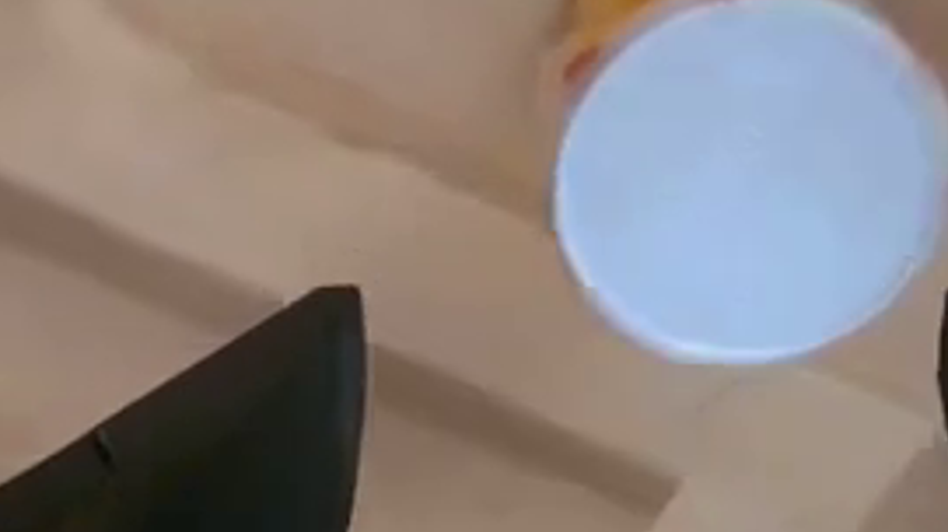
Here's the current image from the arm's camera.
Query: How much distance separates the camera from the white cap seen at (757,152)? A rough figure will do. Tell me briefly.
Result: The estimated depth of the white cap seen at (757,152) from the camera is 13 centimeters.
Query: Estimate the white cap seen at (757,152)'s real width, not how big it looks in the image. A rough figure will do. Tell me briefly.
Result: The white cap seen at (757,152) is approximately 5 centimeters in width.
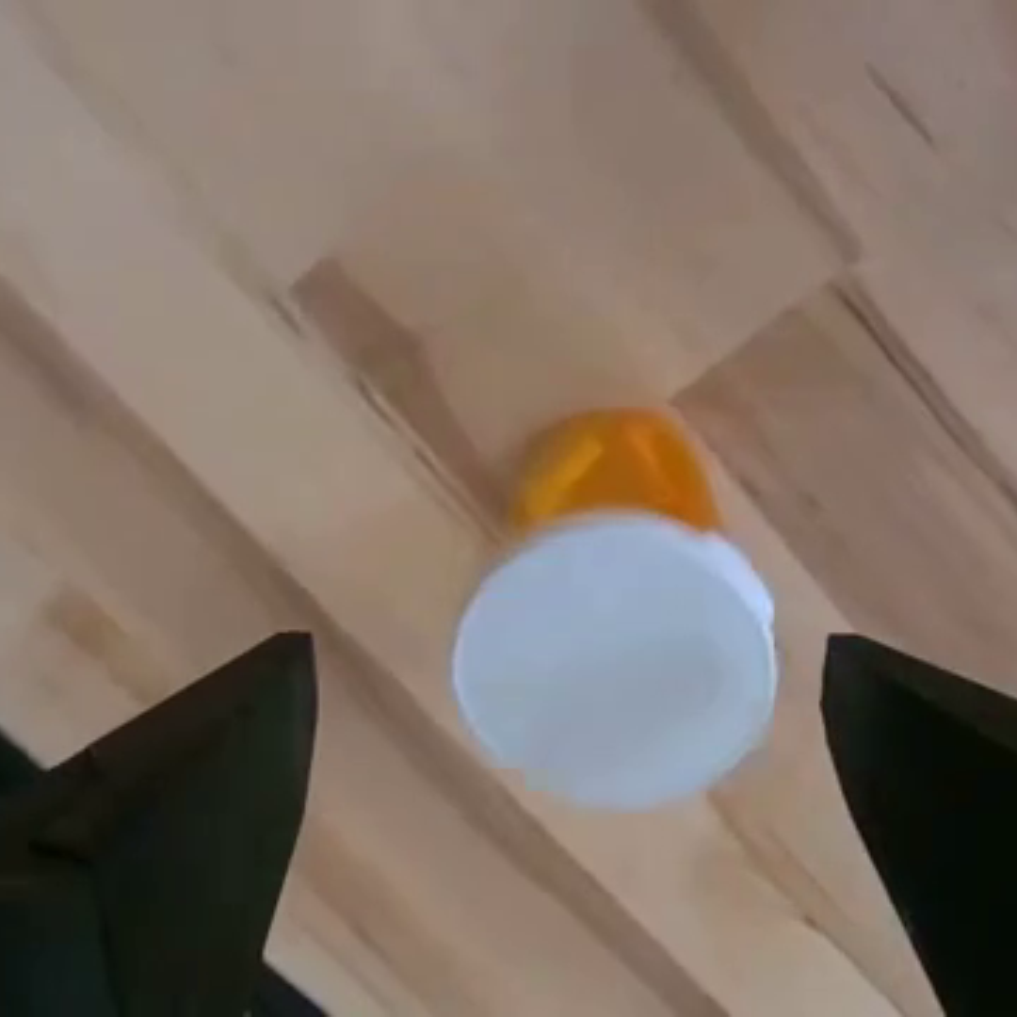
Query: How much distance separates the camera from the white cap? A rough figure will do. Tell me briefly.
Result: The estimated depth of the white cap from the camera is 13 centimeters.
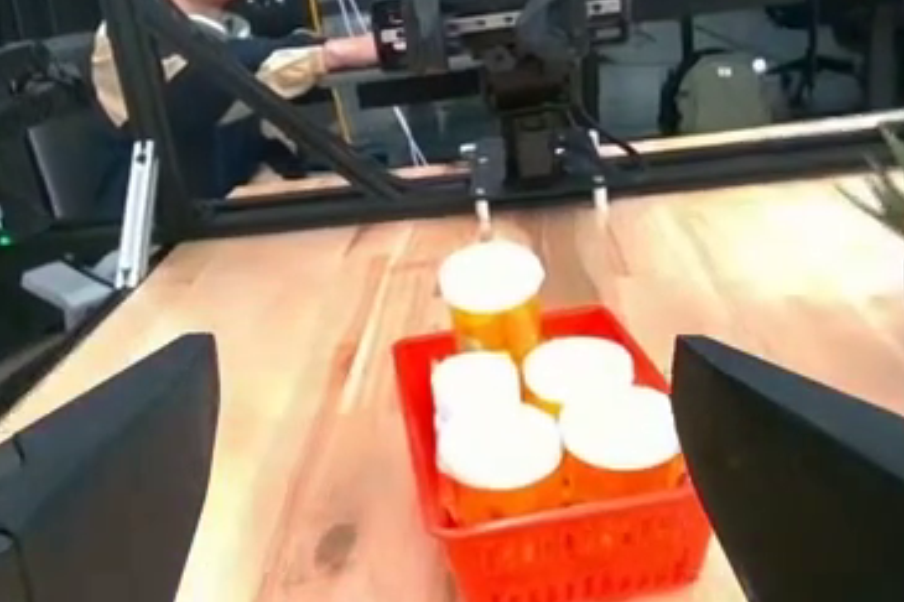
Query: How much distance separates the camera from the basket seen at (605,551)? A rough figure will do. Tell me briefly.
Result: The estimated depth of the basket seen at (605,551) from the camera is 29 centimeters.
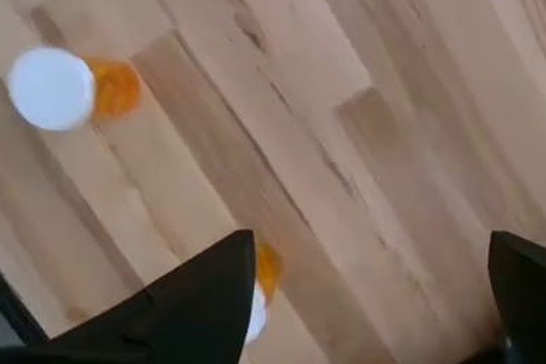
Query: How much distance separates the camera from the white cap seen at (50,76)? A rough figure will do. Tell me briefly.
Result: The estimated depth of the white cap seen at (50,76) from the camera is 25 centimeters.
